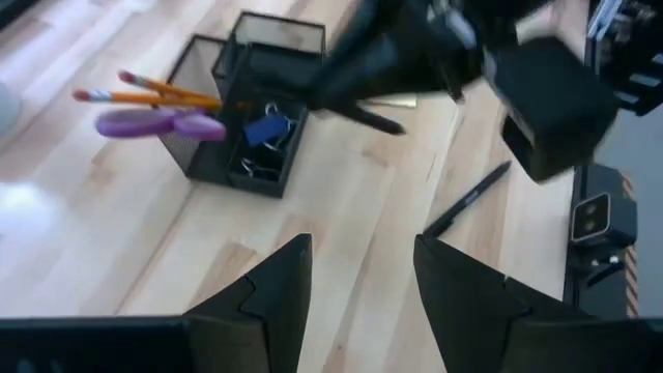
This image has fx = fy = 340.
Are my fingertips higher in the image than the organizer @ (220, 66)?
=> no
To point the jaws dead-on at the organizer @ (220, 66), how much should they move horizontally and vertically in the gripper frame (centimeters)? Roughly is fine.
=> 12 to the left, 6 up
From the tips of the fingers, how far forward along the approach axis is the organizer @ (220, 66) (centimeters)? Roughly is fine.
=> 25
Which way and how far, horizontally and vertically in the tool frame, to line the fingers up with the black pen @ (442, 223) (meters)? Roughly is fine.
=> 0.10 to the right, 0.09 down
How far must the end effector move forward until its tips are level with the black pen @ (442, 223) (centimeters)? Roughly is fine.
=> 21
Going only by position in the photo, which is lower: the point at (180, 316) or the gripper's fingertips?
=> the point at (180, 316)
